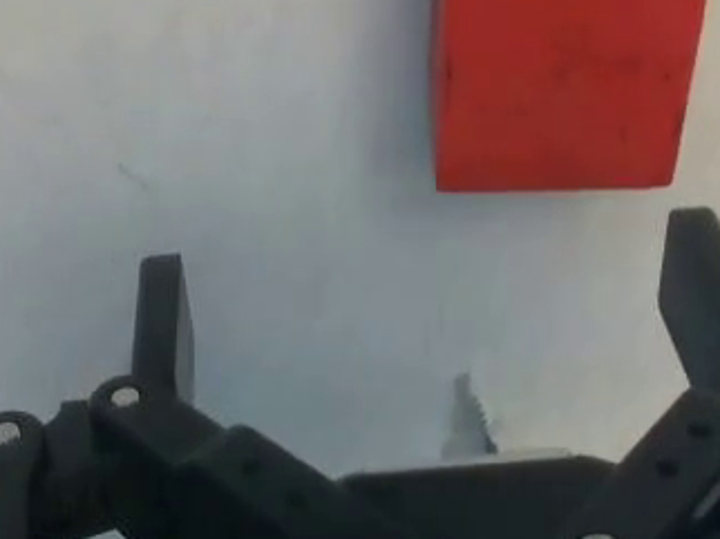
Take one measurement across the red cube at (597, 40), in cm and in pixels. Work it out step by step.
True span: about 5.1 cm
Opposite edges: (432, 40), (698, 40)
Span in pixels = 698 - 432 = 266 px
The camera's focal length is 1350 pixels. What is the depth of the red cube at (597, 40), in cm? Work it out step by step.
Distance from the camera = focal length * true span / span in pixels = 1350 * 5.1 / 266 = 25.9 cm
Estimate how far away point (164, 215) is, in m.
0.354
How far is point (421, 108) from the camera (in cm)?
33.1
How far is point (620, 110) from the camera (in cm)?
27.4
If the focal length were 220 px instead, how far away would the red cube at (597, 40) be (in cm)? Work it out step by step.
Distance from the camera = focal length * true span / span in pixels = 220 * 5.1 / 266 = 4.2 cm
